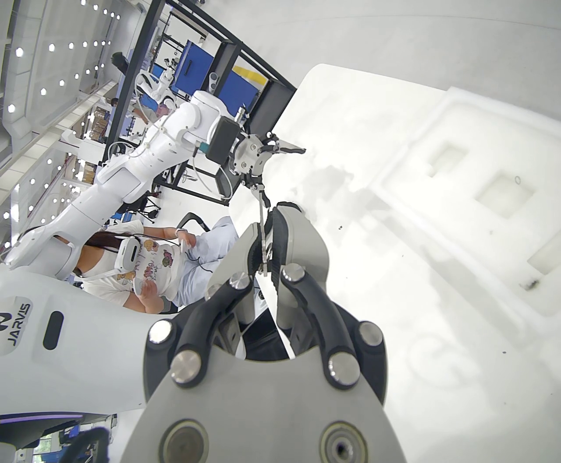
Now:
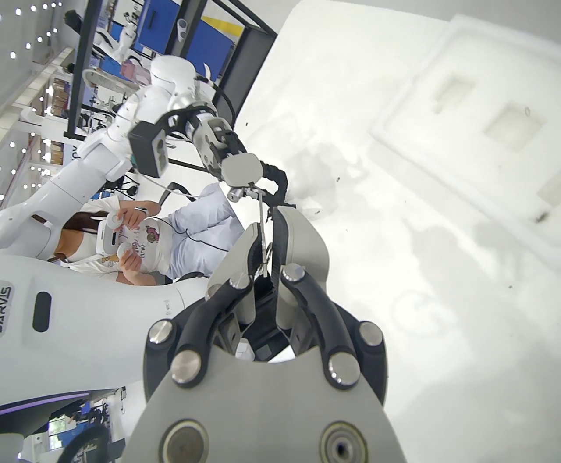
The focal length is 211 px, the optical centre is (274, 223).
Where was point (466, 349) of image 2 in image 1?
[459, 413]
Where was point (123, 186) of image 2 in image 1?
[146, 209]
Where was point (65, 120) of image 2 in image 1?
[102, 144]
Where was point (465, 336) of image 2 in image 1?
[459, 399]
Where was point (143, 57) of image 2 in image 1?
[178, 97]
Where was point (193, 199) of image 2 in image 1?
[207, 229]
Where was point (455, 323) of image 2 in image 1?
[449, 386]
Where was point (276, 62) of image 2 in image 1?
[292, 116]
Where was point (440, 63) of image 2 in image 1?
[435, 131]
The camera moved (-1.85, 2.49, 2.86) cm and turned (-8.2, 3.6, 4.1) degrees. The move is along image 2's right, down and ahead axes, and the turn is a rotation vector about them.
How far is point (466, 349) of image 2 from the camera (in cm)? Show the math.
In image 1: (459, 413)
Lens distortion: too large to triangulate
Estimated depth ≈ 26.7 cm
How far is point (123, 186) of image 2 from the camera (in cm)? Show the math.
In image 1: (146, 209)
Lens distortion: small
Corrected for the turn = (146, 209) rotated by (8.2, -3.6, -4.1) degrees = (123, 187)
Shift in y = 187 - 186 = 1 px, too small to triangulate
Estimated depth ≈ 366.1 cm
